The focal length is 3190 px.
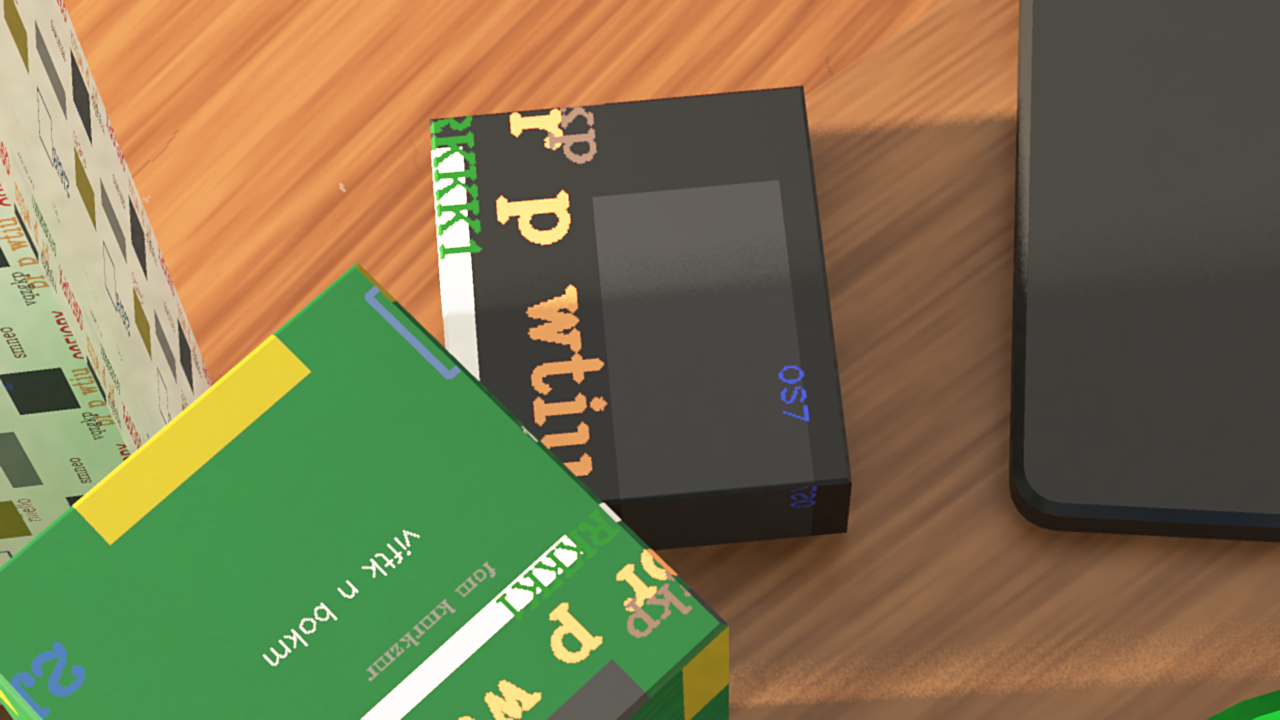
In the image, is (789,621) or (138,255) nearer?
(138,255)

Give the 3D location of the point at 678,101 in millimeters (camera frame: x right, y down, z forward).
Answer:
(7, -50, 613)

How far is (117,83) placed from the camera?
0.65 m

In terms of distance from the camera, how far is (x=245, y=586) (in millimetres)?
388

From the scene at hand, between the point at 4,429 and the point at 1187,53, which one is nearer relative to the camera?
the point at 4,429

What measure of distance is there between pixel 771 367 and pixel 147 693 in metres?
0.23

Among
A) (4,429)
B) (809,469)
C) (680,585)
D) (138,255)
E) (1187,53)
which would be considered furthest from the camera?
(1187,53)

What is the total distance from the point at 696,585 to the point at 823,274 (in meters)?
0.06

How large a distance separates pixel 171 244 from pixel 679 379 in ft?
0.37

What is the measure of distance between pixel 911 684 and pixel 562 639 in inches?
8.74

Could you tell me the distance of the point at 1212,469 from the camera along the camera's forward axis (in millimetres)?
598

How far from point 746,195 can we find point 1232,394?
0.327 ft

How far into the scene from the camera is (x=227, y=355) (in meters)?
0.63

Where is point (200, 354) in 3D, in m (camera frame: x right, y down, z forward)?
(-0.083, -0.001, 0.602)

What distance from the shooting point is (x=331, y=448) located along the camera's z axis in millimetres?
394

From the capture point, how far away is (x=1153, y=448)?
60.0 cm

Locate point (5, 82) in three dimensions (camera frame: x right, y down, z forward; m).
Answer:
(-0.083, -0.036, 0.417)

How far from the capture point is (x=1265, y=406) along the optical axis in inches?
23.74

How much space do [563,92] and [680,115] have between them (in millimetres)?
43

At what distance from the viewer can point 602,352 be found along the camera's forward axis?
59.3cm

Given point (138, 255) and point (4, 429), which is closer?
point (4, 429)

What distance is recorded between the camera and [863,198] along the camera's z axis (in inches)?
25.02

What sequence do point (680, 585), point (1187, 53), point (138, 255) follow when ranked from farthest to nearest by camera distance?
point (1187, 53)
point (138, 255)
point (680, 585)
